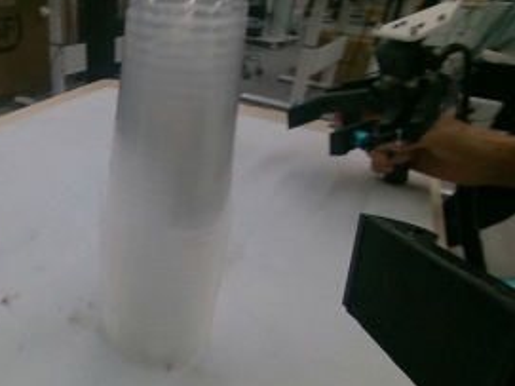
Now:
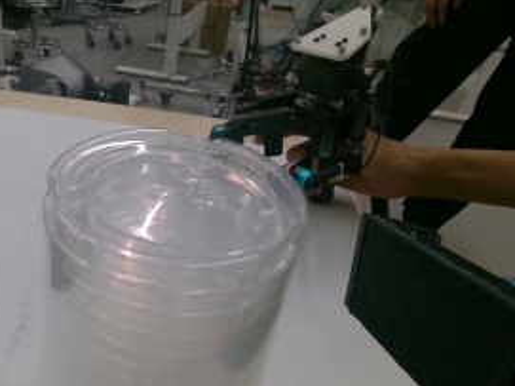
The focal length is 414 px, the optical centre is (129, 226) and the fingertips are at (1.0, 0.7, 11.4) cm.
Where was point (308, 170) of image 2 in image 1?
[367, 132]
